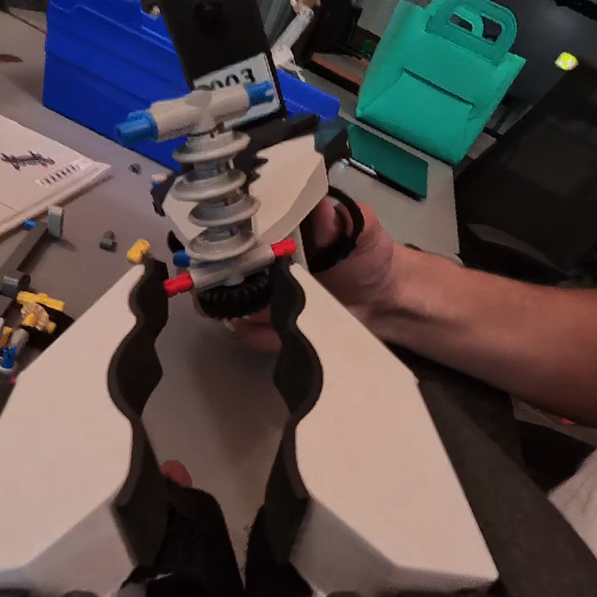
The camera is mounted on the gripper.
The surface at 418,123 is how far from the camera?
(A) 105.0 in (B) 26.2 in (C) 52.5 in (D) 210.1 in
(C)
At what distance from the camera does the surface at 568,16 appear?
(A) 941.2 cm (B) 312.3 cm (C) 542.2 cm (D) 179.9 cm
(C)
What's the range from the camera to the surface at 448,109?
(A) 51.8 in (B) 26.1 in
(A)
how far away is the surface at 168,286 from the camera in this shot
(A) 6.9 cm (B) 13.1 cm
(B)
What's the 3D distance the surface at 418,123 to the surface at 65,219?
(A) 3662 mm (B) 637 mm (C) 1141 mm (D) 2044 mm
(C)
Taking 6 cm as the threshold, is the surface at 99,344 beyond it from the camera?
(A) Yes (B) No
(A)
